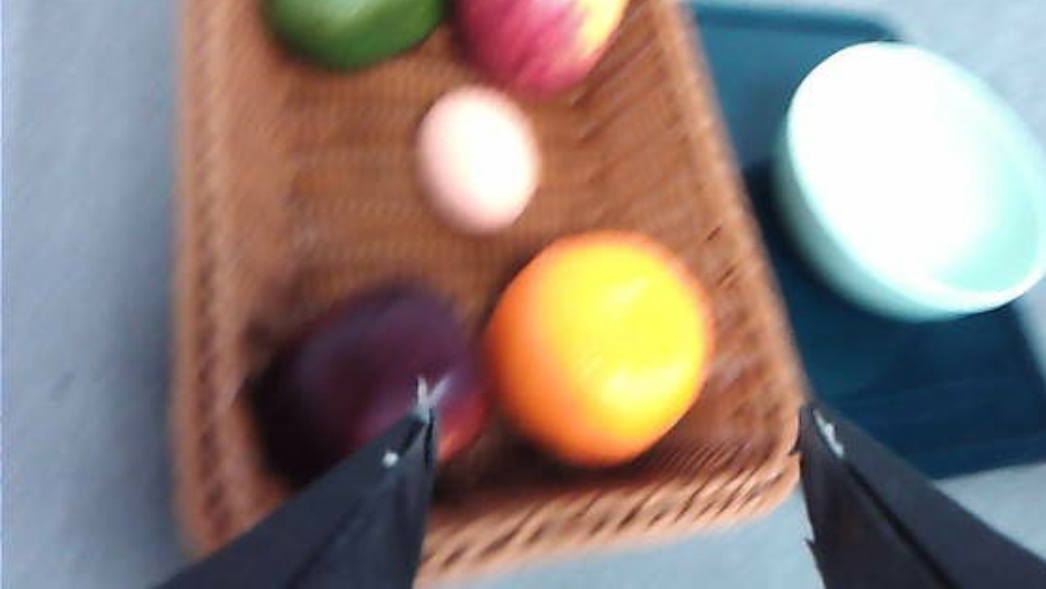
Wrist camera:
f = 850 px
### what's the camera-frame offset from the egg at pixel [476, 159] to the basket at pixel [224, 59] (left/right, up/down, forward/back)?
0.078m to the left, 0.031m up and 0.037m back.

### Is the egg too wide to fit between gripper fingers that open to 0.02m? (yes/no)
Yes.

